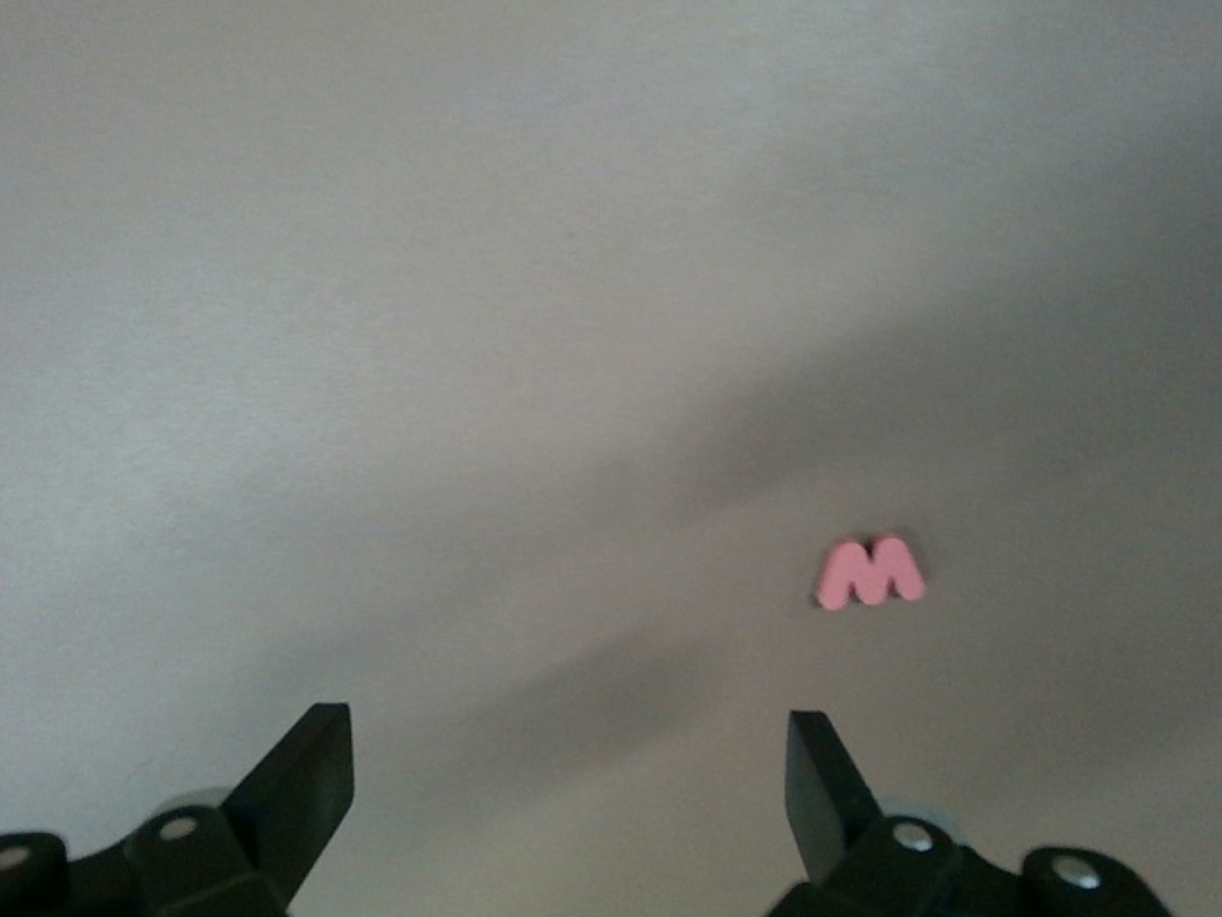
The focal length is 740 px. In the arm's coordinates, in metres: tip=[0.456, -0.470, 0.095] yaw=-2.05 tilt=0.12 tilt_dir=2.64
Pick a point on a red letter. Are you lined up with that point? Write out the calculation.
Red letter: at (850, 572)
Where the gripper would land: (588, 580)
Gap right in the image ≈ 0.091 m
Gap up in the image ≈ 0.005 m
Image right, in the arm's axes = (cos(yaw), sin(yaw)) = (cos(-2.05), sin(-2.05)) = (-0.461, -0.887)
Image up, in the arm's axes = (-sin(yaw), cos(yaw)) = (0.887, -0.461)
Move = gap right × image right + gap up × image up = 0.091 × (-0.461, -0.887) + 0.005 × (0.887, -0.461) = (-0.038, -0.083) m
New position = tip + move = (0.456, -0.470) + (-0.038, -0.083) = (0.418, -0.553) m
Length of the move = √((-0.038)² + (-0.083)²) = 0.091 m
Lined up (within 0.02 m)? 0.091 ≥ 0.02, so no
